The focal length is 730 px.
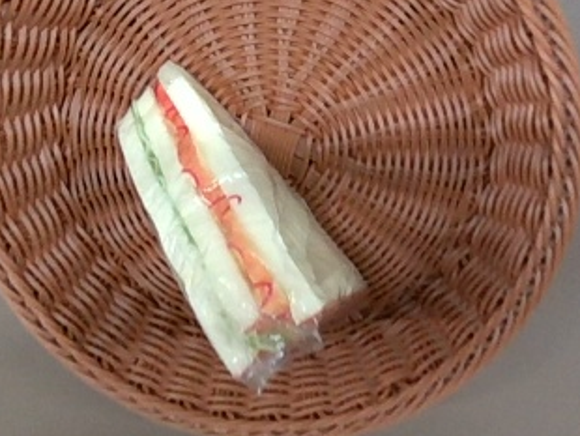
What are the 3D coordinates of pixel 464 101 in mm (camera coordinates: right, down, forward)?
(88, -58, 359)

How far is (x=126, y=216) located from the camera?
15.40 inches

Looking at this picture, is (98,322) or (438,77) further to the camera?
(98,322)

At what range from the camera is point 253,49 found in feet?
1.175

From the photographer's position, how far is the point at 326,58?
35.5cm

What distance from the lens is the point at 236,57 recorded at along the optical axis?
0.360m

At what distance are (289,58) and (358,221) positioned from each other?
0.294 ft

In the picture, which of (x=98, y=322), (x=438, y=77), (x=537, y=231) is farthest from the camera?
(x=98, y=322)

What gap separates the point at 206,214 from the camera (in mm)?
309

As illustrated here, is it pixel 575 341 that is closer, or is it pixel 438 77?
pixel 438 77

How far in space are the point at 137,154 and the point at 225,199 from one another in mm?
63

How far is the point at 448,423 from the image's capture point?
423 millimetres

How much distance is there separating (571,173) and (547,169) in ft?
0.037

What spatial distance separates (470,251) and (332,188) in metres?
0.079

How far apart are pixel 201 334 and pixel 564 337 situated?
20.6 cm

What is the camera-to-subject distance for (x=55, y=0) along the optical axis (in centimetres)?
34.6

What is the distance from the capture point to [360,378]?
0.378m

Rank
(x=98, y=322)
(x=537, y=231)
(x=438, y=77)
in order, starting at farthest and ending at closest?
(x=98, y=322)
(x=438, y=77)
(x=537, y=231)

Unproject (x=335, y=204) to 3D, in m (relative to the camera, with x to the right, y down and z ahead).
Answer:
(0.024, -0.007, 0.377)

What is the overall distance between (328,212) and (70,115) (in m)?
0.141

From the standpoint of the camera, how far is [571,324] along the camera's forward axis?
1.313 feet

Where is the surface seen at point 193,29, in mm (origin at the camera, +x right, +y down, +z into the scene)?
(-46, -92, 361)

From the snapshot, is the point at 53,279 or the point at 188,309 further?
the point at 188,309
